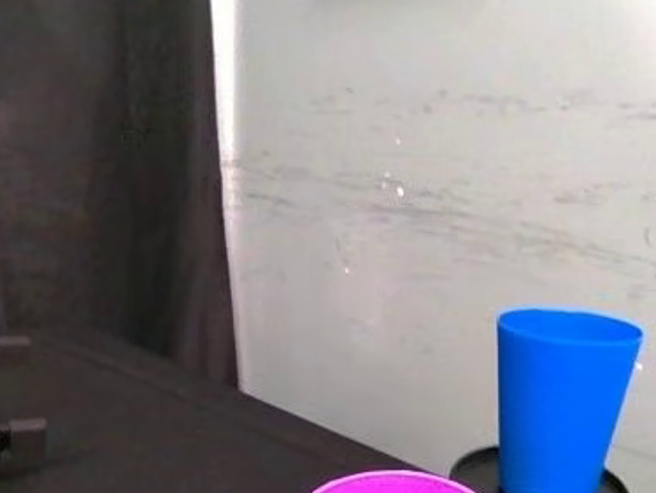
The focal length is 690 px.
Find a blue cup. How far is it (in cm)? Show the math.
Position in the image: (565, 362)
Edges: (500, 410), (620, 410)
Span in the image = 620 - 500 = 120 px
Physical span ≈ 5.0 cm
Depth = focal length · physical span / span in the image = 690 · 5.0 / 120 = 28.8 cm
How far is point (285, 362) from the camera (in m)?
1.095
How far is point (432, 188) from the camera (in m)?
0.826
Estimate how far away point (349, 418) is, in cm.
101.5
